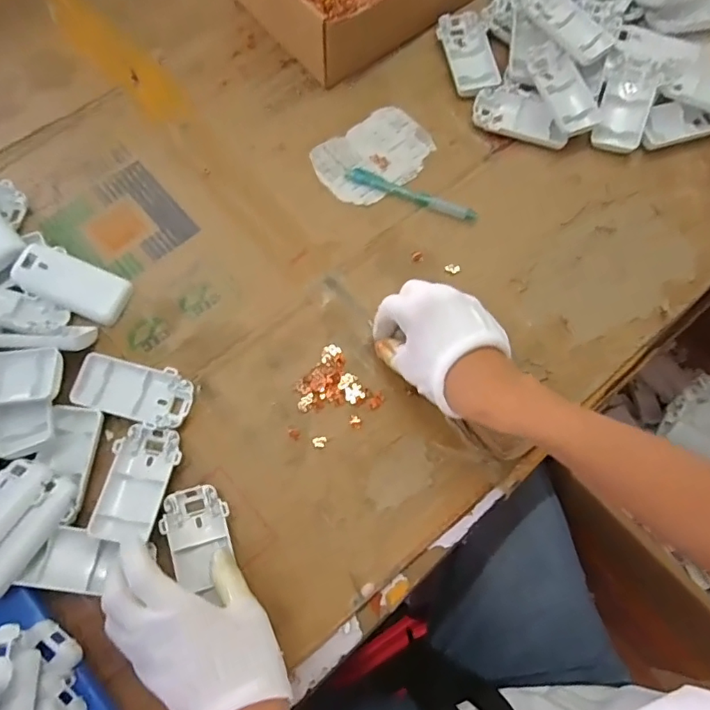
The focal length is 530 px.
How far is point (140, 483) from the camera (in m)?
0.411
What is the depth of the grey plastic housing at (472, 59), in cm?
55.2
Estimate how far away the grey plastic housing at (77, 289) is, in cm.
46.7
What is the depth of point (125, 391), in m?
0.440
